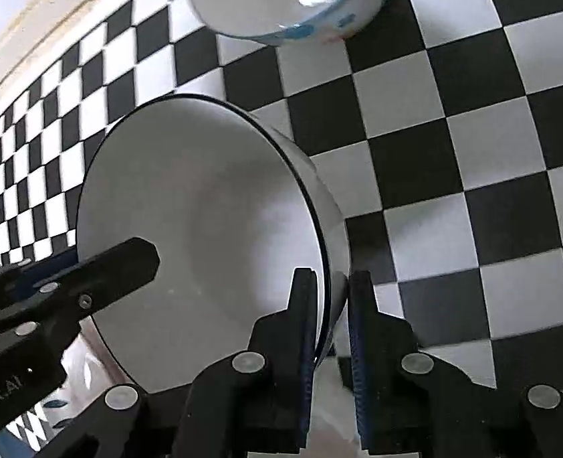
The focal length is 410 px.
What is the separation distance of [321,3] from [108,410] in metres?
0.236

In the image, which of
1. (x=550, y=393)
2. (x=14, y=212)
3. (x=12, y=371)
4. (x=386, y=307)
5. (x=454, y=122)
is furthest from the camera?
(x=14, y=212)

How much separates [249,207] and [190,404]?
11.5cm

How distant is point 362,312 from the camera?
100 mm

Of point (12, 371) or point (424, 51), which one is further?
point (424, 51)

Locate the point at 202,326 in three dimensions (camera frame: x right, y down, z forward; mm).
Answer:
(-35, 44, 179)

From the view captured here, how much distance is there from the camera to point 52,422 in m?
0.357

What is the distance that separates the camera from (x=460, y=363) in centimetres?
19.6

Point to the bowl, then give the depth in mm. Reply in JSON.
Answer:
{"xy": [199, 238], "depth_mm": 182}

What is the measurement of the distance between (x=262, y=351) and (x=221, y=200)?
3.89 inches

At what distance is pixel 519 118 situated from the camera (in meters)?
0.173

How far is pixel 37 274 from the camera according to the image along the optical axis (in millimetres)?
149

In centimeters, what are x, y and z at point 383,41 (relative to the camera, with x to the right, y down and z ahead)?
(5.5, -10.3, 20.6)

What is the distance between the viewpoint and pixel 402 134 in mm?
205

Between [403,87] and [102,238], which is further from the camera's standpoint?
[403,87]

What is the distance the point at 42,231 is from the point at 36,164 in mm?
76

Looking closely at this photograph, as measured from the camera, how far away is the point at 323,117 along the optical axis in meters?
0.227

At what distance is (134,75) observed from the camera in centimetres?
31.0
